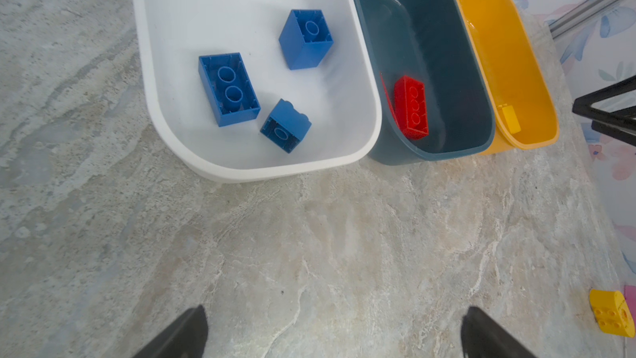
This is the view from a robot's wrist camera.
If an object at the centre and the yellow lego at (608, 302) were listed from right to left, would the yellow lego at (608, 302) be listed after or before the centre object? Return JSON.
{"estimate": "before"}
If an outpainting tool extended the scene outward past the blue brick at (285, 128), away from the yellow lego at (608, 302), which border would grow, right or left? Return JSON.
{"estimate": "left"}
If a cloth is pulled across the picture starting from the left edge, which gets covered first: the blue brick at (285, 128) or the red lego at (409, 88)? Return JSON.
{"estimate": "the blue brick"}
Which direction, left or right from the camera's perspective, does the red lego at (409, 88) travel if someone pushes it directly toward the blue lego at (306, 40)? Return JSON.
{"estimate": "left"}
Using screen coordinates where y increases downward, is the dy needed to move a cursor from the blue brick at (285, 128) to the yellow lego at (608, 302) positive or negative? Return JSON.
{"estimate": "positive"}
